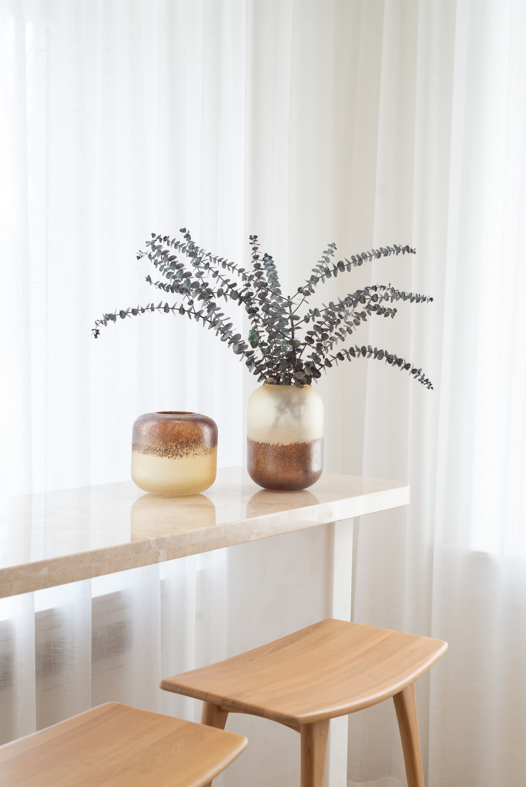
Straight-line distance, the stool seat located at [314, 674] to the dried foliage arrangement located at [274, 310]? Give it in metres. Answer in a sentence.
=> It comes to 0.69 meters.
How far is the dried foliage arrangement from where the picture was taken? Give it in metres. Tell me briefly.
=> 2.19 meters from the camera.
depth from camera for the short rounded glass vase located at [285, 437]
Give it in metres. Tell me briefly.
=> Depth: 2.19 meters.
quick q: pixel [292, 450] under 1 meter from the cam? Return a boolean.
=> False
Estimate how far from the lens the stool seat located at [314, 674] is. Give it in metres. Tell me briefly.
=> Somewhere near 1.97 meters.
